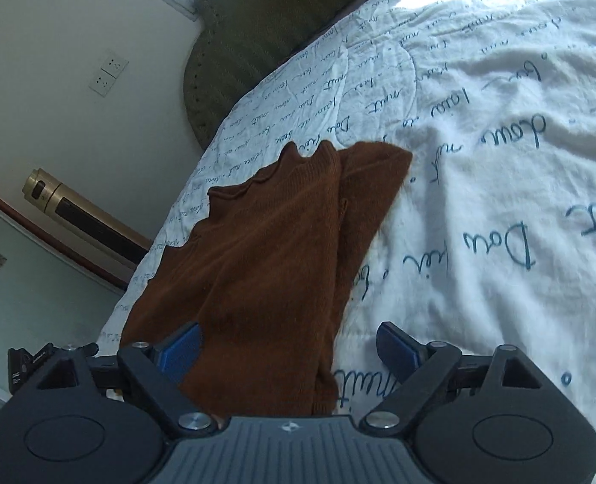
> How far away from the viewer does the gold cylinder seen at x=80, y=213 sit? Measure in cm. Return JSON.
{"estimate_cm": 94.8}
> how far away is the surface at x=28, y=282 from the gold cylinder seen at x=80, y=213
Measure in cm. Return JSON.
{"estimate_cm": 36.2}
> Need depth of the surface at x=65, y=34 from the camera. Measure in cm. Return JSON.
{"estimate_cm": 81.8}
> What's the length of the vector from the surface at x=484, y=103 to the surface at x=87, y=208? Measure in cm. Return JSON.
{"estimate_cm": 119.0}
